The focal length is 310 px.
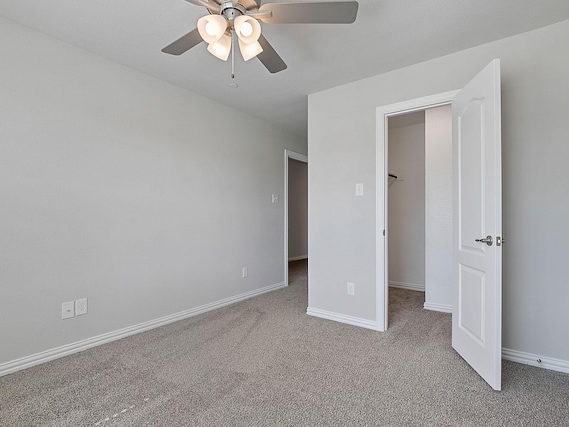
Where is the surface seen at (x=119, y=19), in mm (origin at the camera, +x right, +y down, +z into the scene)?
(-1095, -1289, 2039)

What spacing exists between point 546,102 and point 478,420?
2.04 m

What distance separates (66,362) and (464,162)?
3.18 m

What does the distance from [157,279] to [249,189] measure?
1598 mm

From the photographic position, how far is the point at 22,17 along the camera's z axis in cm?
204

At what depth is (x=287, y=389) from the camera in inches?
71.9

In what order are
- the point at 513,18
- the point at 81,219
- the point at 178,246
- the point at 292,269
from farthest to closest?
the point at 292,269 > the point at 178,246 > the point at 81,219 > the point at 513,18

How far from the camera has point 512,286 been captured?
7.17 feet

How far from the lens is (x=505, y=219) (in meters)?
2.20

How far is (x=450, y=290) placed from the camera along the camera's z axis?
11.0 feet

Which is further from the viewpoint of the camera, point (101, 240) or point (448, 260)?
point (448, 260)

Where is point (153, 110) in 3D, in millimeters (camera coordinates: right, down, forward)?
(-1241, -977, 2909)

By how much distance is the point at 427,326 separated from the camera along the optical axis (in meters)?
2.85

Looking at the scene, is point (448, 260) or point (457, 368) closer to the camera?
point (457, 368)

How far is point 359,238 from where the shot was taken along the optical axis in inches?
116

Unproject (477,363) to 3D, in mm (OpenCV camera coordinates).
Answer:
(1246, 967, 1960)

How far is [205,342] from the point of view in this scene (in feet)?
8.27

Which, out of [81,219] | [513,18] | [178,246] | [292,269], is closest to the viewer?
[513,18]

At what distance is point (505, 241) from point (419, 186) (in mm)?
2348

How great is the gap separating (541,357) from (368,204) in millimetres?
1654

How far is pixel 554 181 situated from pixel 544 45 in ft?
3.10

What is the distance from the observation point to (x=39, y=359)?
7.13 ft

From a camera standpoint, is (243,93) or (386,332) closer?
(386,332)
